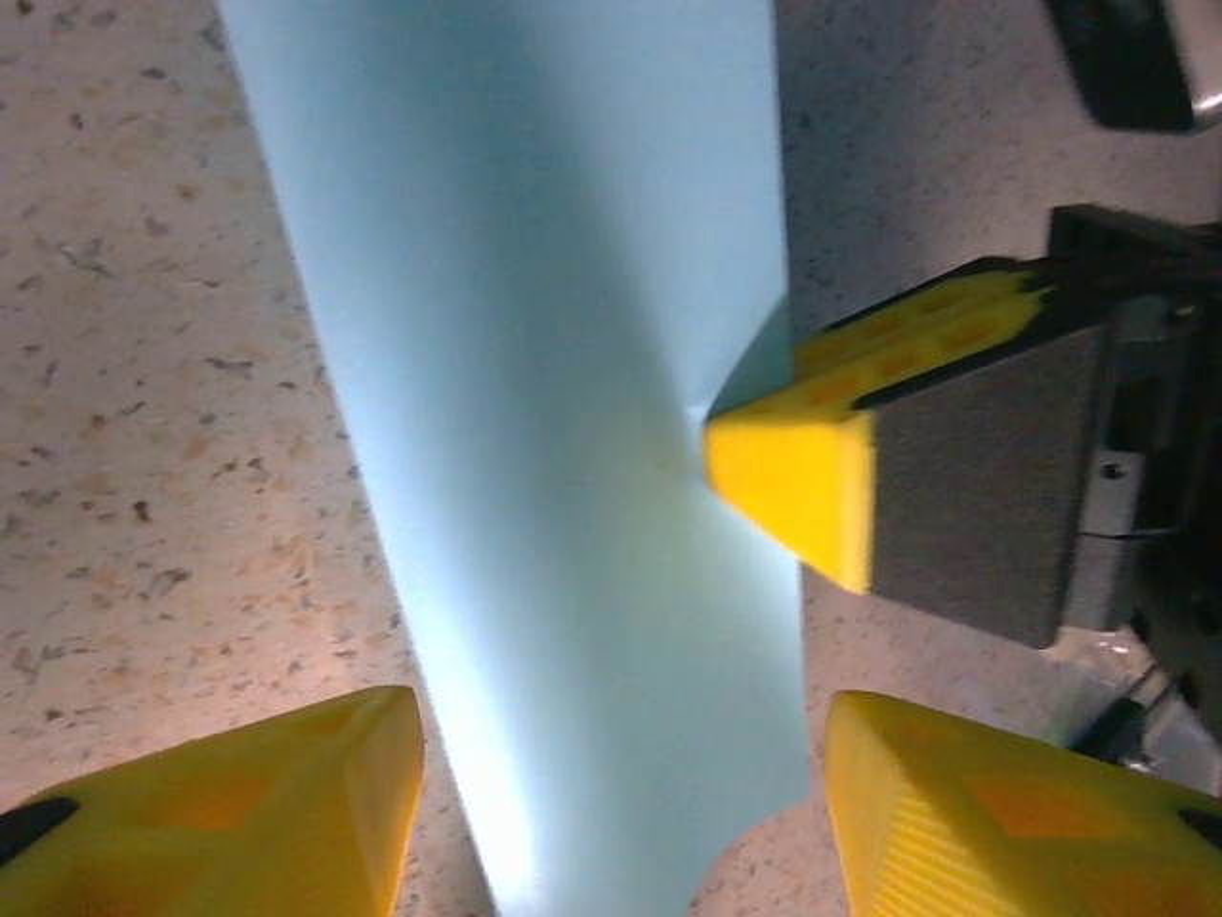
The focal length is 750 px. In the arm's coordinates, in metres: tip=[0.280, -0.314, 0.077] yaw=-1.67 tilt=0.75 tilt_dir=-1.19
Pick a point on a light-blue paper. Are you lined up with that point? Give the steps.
Light-blue paper: pixel (527, 191)
Where the gripper would land, going straight down: (423, 603)
Error right in the image ≈ 0.017 m
Error up in the image ≈ 0.073 m
Image right, in the arm's axes = (cos(yaw), sin(yaw)) = (cos(-1.67), sin(-1.67)) = (-0.099, -0.995)
Image up, in the arm's axes = (-sin(yaw), cos(yaw)) = (0.995, -0.099)
Move = error right × image right + error up × image up = 0.017 × (-0.099, -0.995) + 0.073 × (0.995, -0.099) = (0.071, -0.024) m
New position = tip + move = (0.280, -0.314) + (0.071, -0.024) = (0.351, -0.338) m
Distance to move = √(0.071² + (-0.024)²) = 0.075 m
Lined up (within 0.02 m)? 0.075 ≥ 0.02, so no
